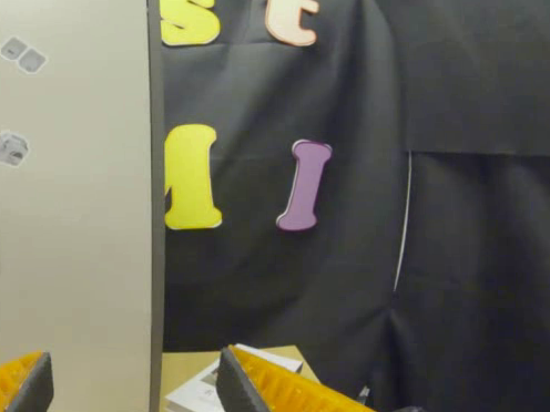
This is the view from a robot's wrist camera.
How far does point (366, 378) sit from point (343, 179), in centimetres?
86.0 centimeters

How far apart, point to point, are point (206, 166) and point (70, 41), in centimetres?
62.2 centimeters

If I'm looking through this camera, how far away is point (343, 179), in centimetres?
106.5 centimeters

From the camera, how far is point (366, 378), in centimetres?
123.4 centimeters

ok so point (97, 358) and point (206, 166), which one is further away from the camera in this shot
point (206, 166)

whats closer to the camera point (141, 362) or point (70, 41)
point (70, 41)

